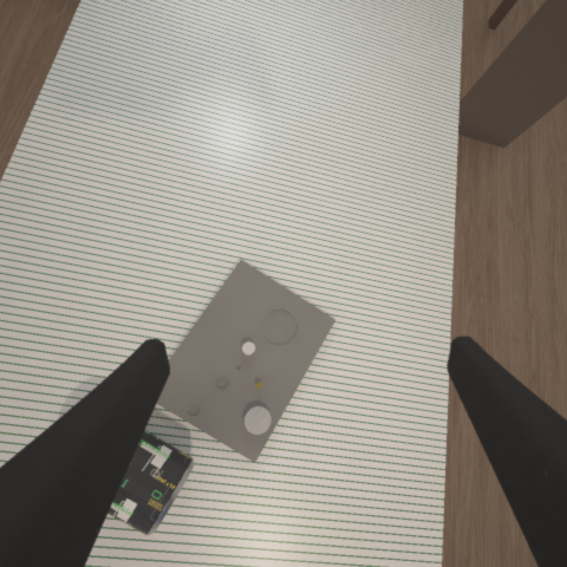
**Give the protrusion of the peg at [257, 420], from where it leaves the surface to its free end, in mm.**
10

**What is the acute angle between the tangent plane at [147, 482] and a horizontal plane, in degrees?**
14

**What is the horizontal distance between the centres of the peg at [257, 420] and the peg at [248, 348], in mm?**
83

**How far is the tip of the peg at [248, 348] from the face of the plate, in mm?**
10

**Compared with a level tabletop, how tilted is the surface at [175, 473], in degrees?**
43

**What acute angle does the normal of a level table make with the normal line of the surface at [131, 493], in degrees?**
6

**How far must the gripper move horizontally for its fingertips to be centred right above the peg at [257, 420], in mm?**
58

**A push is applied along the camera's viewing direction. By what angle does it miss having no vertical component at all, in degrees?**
73

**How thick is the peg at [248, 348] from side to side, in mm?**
15

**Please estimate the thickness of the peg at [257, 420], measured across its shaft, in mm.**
31

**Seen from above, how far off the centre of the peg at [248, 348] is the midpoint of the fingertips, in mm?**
25

